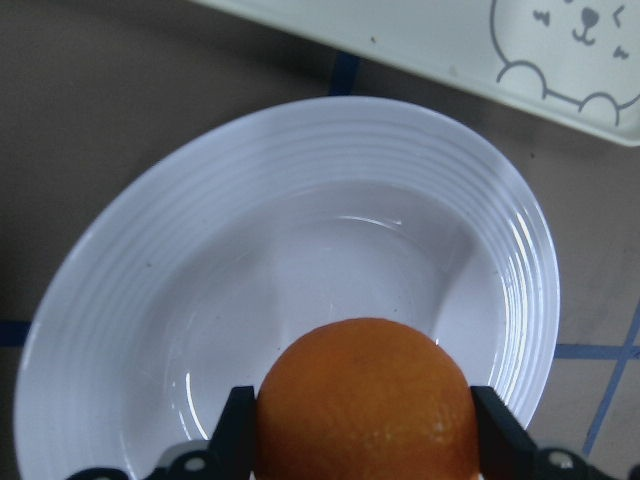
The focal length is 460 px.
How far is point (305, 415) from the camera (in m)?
0.136
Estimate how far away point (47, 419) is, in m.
0.150
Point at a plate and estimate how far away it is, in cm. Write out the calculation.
Location: (314, 212)
Endpoints: (37, 314), (551, 243)
Span in pixels = √((551 - 37)² + (314 - 243)²) = 519 px
True span ≈ 20.5 cm
Distance from the camera = focal length × true span / span in pixels = 460 × 20.5 / 519 = 18.2 cm
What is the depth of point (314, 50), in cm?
16.6
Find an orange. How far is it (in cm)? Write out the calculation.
Location: (363, 400)
Endpoints: (257, 398), (471, 398)
Span in pixels = 471 - 257 = 214 px
True span ≈ 6.7 cm
Distance from the camera = focal length × true span / span in pixels = 460 × 6.7 / 214 = 14.4 cm
